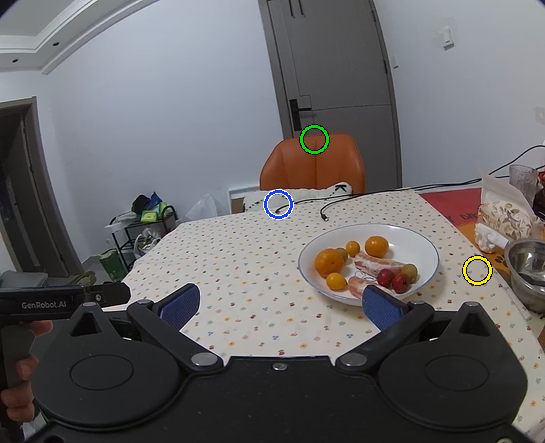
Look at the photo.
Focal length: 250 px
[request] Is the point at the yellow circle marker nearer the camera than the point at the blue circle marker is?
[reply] yes
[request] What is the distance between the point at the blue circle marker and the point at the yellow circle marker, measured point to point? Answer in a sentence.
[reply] From the point at the blue circle marker to the point at the yellow circle marker it is 81.6cm.
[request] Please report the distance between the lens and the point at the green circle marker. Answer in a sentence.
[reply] In camera coordinates, the point at the green circle marker has a depth of 111.8cm.
